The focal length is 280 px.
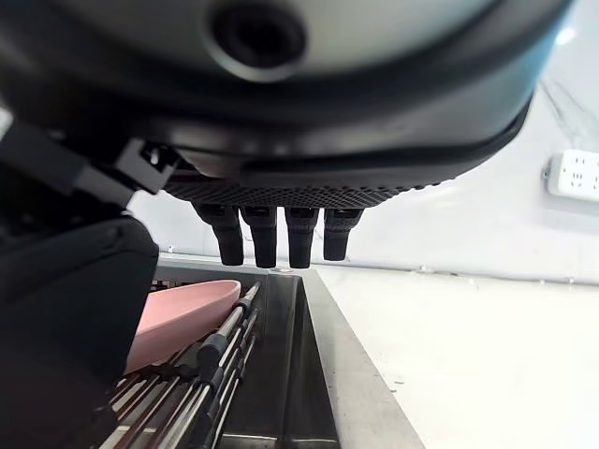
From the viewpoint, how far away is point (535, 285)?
516 mm

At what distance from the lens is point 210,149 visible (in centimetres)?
5.7

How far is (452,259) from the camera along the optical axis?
21.38 inches

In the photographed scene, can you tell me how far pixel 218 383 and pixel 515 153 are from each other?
0.612 m

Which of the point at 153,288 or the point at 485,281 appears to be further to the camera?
the point at 485,281

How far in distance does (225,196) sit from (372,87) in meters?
0.062

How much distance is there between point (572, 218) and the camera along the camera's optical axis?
520 millimetres

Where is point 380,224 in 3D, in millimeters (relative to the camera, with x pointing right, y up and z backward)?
(160, 21, -547)

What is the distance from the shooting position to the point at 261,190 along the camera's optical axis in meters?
0.088

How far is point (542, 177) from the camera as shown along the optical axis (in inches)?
20.18

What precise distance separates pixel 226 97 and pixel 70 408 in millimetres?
68

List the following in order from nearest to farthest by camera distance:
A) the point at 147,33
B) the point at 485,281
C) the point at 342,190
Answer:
the point at 147,33
the point at 342,190
the point at 485,281

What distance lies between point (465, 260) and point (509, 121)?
56.2cm

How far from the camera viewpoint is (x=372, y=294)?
49.8cm

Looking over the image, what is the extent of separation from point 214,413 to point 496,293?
0.537m

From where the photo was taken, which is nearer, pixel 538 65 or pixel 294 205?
pixel 538 65

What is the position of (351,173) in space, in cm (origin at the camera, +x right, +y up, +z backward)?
(1.3, 1.5, -6.8)

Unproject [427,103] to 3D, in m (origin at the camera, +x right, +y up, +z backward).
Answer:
(0.023, 0.023, -0.050)

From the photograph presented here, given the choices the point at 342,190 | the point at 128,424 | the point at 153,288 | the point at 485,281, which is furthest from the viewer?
the point at 485,281

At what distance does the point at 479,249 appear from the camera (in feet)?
1.763

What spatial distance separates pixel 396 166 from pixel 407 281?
51.4cm

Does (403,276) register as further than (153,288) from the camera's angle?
Yes

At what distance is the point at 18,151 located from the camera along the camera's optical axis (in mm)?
45
